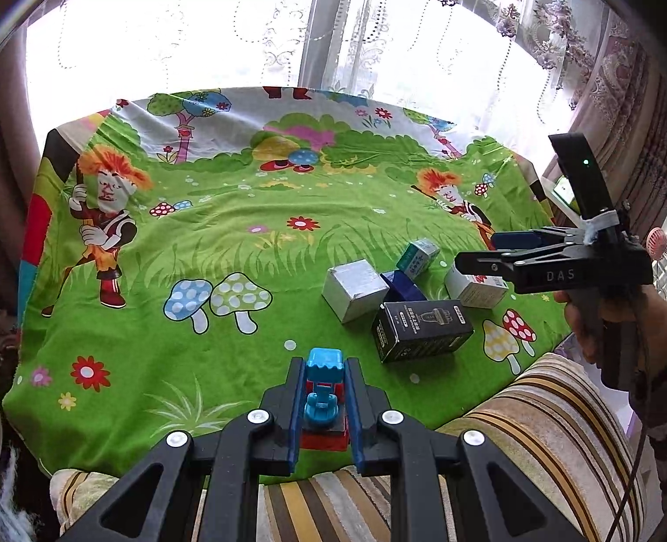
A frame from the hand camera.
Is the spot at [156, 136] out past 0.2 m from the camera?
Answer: Yes
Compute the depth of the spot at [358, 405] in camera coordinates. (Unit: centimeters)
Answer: Depth: 8.2 cm.
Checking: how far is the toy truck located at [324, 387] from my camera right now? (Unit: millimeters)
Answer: I'd estimate 115 mm.
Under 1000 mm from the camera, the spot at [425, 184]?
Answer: Yes
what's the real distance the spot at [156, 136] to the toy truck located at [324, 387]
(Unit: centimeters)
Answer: Approximately 48.7 cm.
